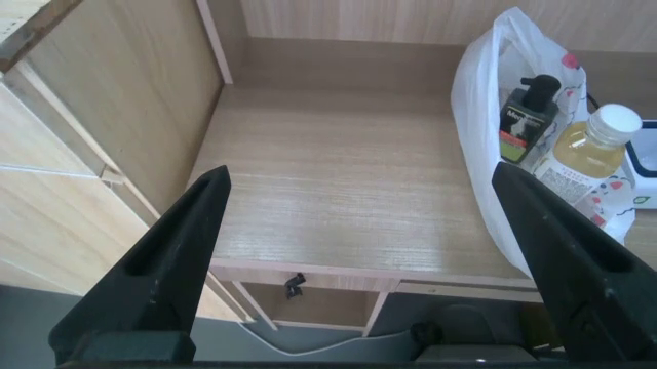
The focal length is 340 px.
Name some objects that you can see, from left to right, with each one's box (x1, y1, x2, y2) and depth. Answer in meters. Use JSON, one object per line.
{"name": "small black object", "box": [284, 273, 306, 299], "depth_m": 0.488}
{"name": "small black object", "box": [410, 321, 443, 351], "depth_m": 1.044}
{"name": "white plastic bag", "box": [451, 7, 588, 277], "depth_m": 0.495}
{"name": "small black object", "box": [493, 163, 657, 362], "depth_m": 0.077}
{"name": "clear bottle with white cap", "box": [532, 104, 643, 205], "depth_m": 0.346}

